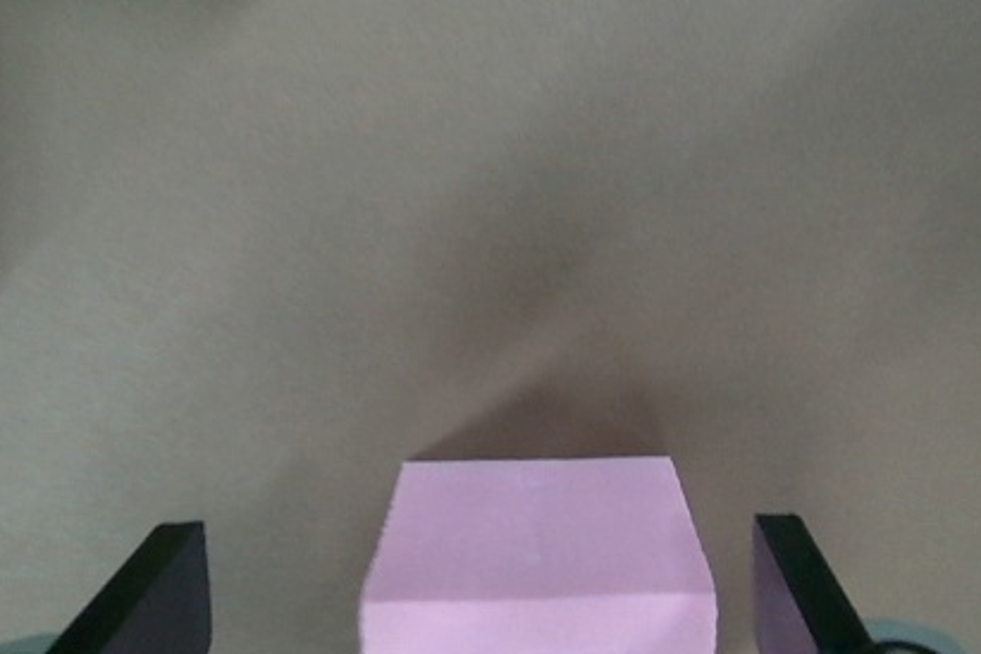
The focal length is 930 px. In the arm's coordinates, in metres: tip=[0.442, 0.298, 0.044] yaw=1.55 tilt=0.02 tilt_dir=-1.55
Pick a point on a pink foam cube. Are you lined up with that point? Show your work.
Pink foam cube: pixel (535, 614)
Spot straight below the gripper: (499, 431)
Error right in the image ≈ 0.010 m
Error up in the image ≈ -0.012 m
Image right, in the arm's axes = (cos(yaw), sin(yaw)) = (cos(1.55), sin(1.55)) = (0.021, 1.000)
Image up, in the arm's axes = (-sin(yaw), cos(yaw)) = (-1.000, 0.021)
Move = error right × image right + error up × image up = 0.010 × (0.021, 1.000) + (-0.012) × (-1.000, 0.021) = (0.012, 0.010) m
Goal = tip + move = (0.442, 0.298) + (0.012, 0.010) = (0.454, 0.308) m
Length of the move = √(0.012² + 0.010²) = 0.016 m
Lined up (within 0.02 m)? 0.016 < 0.02, so yes
